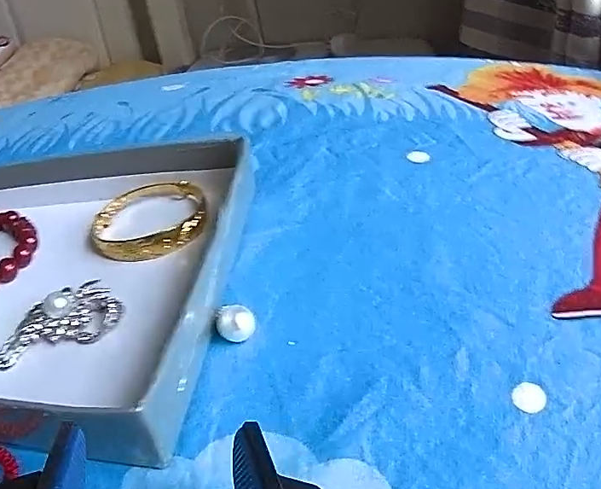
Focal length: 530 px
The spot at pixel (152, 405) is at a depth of 0.135 metres.
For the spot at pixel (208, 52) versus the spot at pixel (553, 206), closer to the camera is the spot at pixel (553, 206).
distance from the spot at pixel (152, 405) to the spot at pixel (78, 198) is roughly 0.191 metres
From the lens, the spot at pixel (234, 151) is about 0.265 metres away.
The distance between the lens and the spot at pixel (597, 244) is 0.225 metres.
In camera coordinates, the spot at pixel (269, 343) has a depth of 0.191 metres.
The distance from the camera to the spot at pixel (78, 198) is 0.287 metres.
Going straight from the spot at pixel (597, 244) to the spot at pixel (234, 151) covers 0.187 metres.
